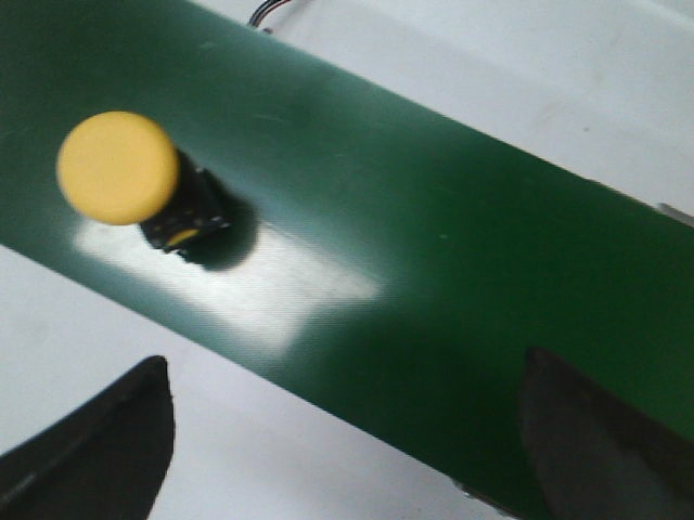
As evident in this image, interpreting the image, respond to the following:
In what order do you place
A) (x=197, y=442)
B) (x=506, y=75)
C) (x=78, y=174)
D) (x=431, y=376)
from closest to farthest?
(x=78, y=174) < (x=431, y=376) < (x=197, y=442) < (x=506, y=75)

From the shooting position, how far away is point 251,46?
0.255 m

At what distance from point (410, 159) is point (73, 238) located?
0.157 meters

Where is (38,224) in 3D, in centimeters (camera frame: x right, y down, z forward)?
(-13.8, -1.0, 24.3)

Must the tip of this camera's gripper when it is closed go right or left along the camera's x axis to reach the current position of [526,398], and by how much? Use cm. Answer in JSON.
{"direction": "right", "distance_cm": 3.6}

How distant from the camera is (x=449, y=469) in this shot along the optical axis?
0.229 m

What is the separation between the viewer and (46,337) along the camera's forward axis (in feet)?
1.004

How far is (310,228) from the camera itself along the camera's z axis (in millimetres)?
244

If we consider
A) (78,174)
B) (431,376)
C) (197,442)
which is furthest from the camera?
(197,442)

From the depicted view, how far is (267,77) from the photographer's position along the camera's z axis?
0.253 meters

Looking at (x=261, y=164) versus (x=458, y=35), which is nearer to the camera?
(x=261, y=164)

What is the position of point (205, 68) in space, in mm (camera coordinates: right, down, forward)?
(-65, -84, 254)

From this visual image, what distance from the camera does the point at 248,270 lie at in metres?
0.242

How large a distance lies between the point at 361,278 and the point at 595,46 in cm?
21.9

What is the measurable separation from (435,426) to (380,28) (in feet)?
0.763

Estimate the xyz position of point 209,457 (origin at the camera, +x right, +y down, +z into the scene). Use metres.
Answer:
(-0.074, 0.116, 0.297)

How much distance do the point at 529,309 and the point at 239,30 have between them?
18.7 centimetres

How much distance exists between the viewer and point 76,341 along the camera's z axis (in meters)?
0.306

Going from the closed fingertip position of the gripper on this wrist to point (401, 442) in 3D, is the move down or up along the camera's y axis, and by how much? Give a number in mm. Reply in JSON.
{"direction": "down", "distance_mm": 52}

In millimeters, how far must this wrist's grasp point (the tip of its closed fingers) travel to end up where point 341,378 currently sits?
122

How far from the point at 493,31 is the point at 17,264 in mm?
315

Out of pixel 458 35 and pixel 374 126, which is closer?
pixel 374 126

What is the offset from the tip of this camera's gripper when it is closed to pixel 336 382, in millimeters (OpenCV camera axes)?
(-6, 28, 119)

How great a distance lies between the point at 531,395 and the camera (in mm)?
110

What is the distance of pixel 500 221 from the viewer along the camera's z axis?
0.244m

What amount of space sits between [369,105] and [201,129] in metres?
0.079

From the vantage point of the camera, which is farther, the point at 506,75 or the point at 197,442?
the point at 506,75
